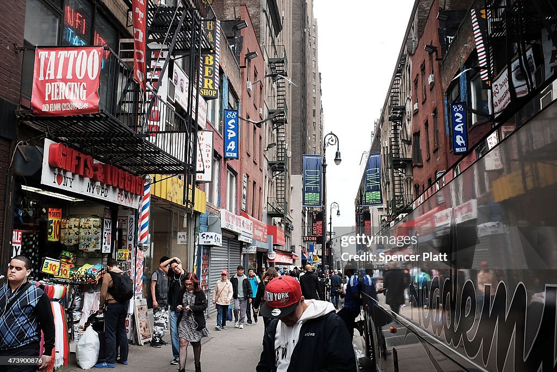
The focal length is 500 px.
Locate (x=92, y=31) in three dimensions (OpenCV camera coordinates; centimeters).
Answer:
(-412, -342, 1113)

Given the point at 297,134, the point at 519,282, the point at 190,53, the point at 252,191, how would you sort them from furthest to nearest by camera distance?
1. the point at 297,134
2. the point at 252,191
3. the point at 190,53
4. the point at 519,282

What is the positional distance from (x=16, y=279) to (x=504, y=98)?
480 centimetres

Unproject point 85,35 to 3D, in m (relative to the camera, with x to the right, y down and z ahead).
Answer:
(-4.19, -3.26, 10.89)

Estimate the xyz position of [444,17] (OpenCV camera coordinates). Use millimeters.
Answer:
(2248, -2274, 6805)

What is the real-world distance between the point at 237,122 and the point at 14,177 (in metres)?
15.6

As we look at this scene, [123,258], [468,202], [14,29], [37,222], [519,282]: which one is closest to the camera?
[519,282]

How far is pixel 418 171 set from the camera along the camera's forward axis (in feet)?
25.1

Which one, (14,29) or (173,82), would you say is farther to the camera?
(173,82)

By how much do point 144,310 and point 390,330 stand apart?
7.47 m

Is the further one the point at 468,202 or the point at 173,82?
the point at 173,82

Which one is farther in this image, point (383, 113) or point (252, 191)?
point (252, 191)

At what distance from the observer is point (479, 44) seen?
14.1 ft

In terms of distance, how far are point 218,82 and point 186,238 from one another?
7720 millimetres

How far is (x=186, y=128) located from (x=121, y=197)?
90.5 inches

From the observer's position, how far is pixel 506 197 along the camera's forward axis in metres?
2.58

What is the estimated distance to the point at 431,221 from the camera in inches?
179

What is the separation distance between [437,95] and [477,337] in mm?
4924

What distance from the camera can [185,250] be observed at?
18.5 m

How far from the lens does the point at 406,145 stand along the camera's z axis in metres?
9.75

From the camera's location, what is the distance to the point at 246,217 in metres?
28.2

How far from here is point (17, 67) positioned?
330 inches

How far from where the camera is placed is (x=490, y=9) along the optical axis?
3.95 meters
